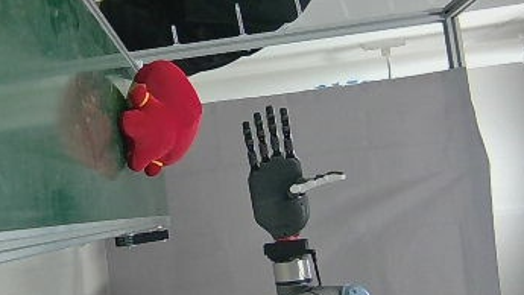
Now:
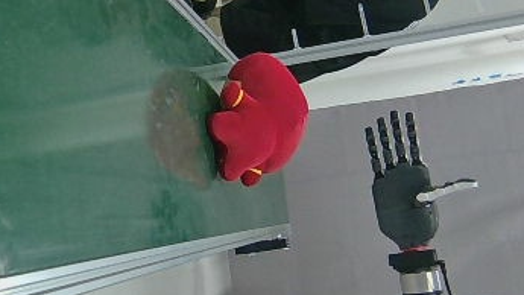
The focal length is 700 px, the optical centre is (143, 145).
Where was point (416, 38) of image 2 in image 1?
[287, 39]
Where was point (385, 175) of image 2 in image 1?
[260, 168]
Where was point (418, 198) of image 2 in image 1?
[291, 189]
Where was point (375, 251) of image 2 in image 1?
[249, 243]
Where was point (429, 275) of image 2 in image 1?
[300, 264]
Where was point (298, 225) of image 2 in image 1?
[177, 217]
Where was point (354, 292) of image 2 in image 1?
[228, 283]
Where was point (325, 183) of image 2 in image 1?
[202, 177]
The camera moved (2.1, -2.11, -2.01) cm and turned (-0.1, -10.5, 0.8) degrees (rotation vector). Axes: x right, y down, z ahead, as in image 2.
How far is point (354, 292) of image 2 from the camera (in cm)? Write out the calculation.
Match in image 1: (228, 283)
Lens distortion: small
With the camera's turn undone = (228, 283) rotated by (0.1, 10.5, -0.8) degrees = (365, 285)
Shift in x = 365 − 354 = 11 px
Pixels from centre = 365 − 143 = 222 px
Depth = (focal length × move right − pixels from centre × move ahead) / shift = (700 × 2.1 − 222 × (-2.01)) / 11 = (1470 − (-446.22)) / 11 = 1916.22 / 11 = 174.2 cm
